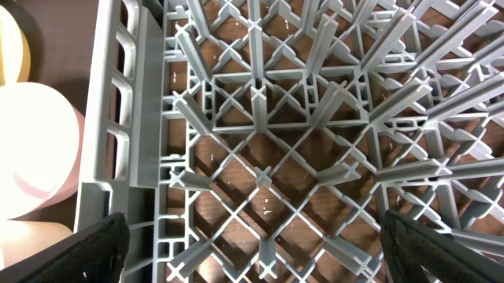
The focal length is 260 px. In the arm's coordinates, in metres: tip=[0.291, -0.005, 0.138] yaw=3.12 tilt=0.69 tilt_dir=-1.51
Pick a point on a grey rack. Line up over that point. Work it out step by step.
Grey rack: at (260, 93)
Where the gripper would land: (259, 218)
Gap right in the image ≈ 0.002 m
Gap up in the image ≈ 0.081 m
Image right, in the arm's axes = (cos(yaw), sin(yaw)) = (cos(3.12), sin(3.12)) = (-1.000, 0.022)
Image up, in the arm's axes = (-sin(yaw), cos(yaw)) = (-0.022, -1.000)
Move = gap right * image right + gap up * image up = 0.002 * (-1.000, 0.022) + 0.081 * (-0.022, -1.000) = (-0.004, -0.081) m
New position = tip + move = (0.291, -0.005) + (-0.004, -0.081) = (0.287, -0.086) m
Length of the move = sqrt((-0.004)^2 + (-0.081)^2) = 0.081 m
Lined up before the move (within 0.02 m)? 0.081 >= 0.02, so no
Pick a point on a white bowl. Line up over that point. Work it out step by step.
White bowl: at (31, 149)
Where the gripper would land: (259, 218)
Gap right in the image ≈ -0.233 m
Gap up in the image ≈ 0.065 m
Image right, in the arm's axes = (cos(yaw), sin(yaw)) = (cos(3.12), sin(3.12)) = (-1.000, 0.022)
Image up, in the arm's axes = (-sin(yaw), cos(yaw)) = (-0.022, -1.000)
Move = gap right * image right + gap up * image up = -0.233 * (-1.000, 0.022) + 0.065 * (-0.022, -1.000) = (0.232, -0.070) m
New position = tip + move = (0.291, -0.005) + (0.232, -0.070) = (0.523, -0.075) m
Length of the move = sqrt(0.232^2 + (-0.070)^2) = 0.242 m
Lined up before the move (within 0.02 m)? 0.242 >= 0.02, so no
